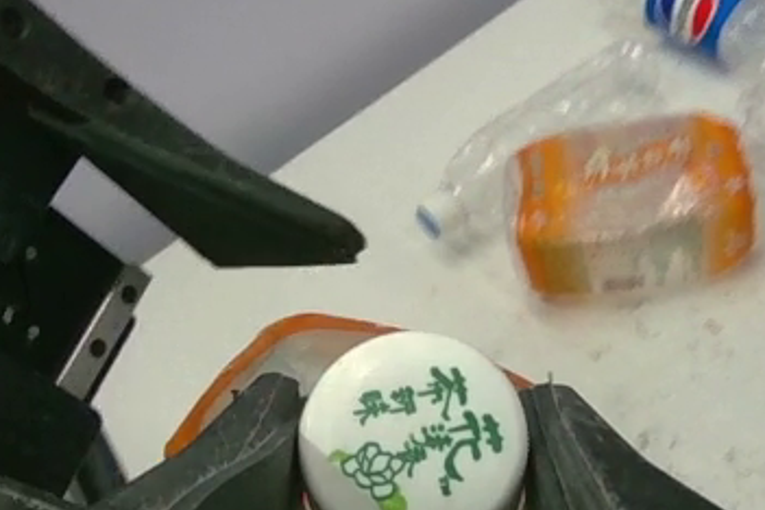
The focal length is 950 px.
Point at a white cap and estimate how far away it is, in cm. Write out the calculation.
Position in the image: (410, 447)
Edge pixels: (299, 457), (528, 457)
Apparent span = 528 - 299 = 229 px
Actual span ≈ 2.8 cm
Distance = focal length * actual span / apparent span = 950 * 2.8 / 229 = 11.6 cm
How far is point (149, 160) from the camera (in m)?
0.258
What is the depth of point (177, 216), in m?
0.278
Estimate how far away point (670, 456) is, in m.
0.525
